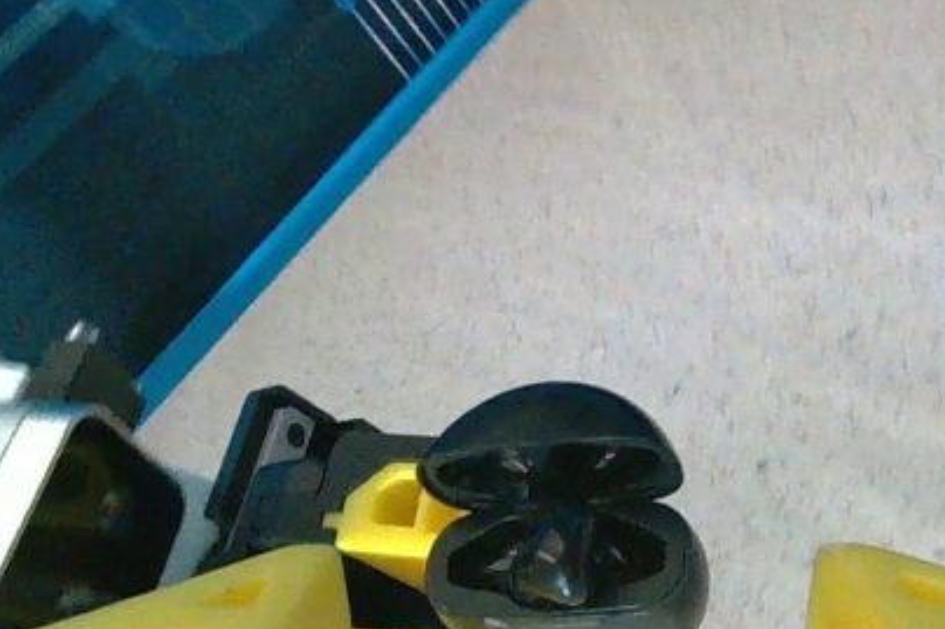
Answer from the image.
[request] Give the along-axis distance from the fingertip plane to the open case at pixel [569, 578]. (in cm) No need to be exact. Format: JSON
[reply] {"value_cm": 4}
